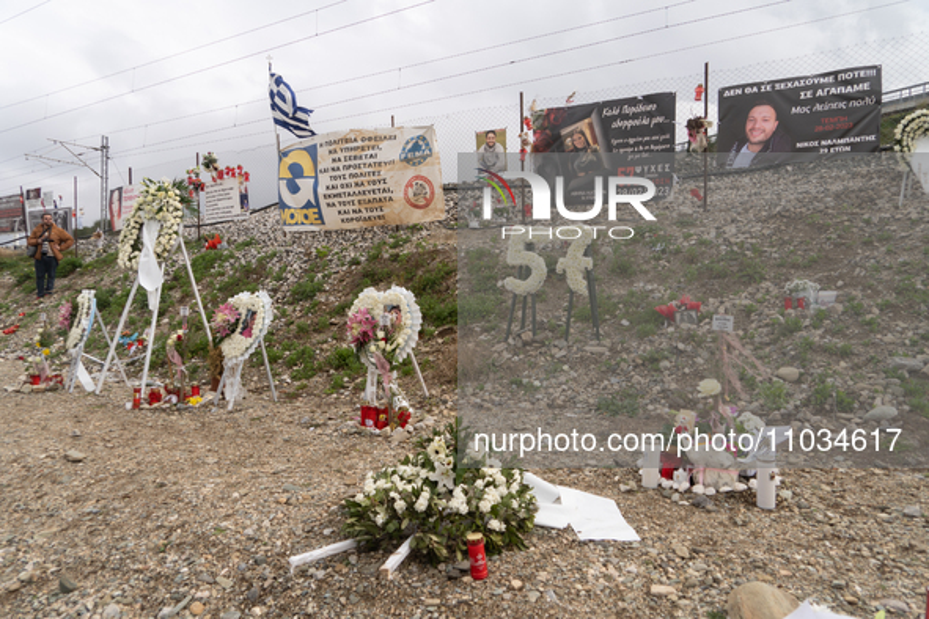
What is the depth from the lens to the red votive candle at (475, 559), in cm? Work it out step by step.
Edges: (474, 532), (479, 580)
Real size parallel to the image plane ≈ 23.3 cm
Size in pixels = √((479 − 474)² + (580 − 532)²) = 48 px
Focal length ≈ 530 px
Distance from the camera = focal length × real size ÷ size in pixels = 530 × 23.3 ÷ 48 = 257.3 cm
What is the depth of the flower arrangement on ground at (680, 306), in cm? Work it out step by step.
Edges: (661, 315), (700, 302)
Real size parallel to the image plane ≈ 25.0 cm
Size in pixels = √((700 − 661)² + (315 − 302)²) = 41 px
Distance from the camera = focal length × real size ÷ size in pixels = 530 × 25.0 ÷ 41 = 323.2 cm
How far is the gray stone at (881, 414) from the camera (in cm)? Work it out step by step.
Edges: (864, 417), (897, 412)
Real size parallel to the image plane ≈ 20.8 cm
Size in pixels = √((897 − 864)² + (417 − 412)²) = 33 px
Distance from the camera = focal length × real size ÷ size in pixels = 530 × 20.8 ÷ 33 = 334.1 cm
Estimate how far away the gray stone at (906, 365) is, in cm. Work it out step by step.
Edges: (889, 361), (924, 366)
Real size parallel to the image plane ≈ 21.4 cm
Size in pixels = √((924 − 889)² + (366 − 361)²) = 35 px
Distance from the camera = focal length × real size ÷ size in pixels = 530 × 21.4 ÷ 35 = 324.1 cm
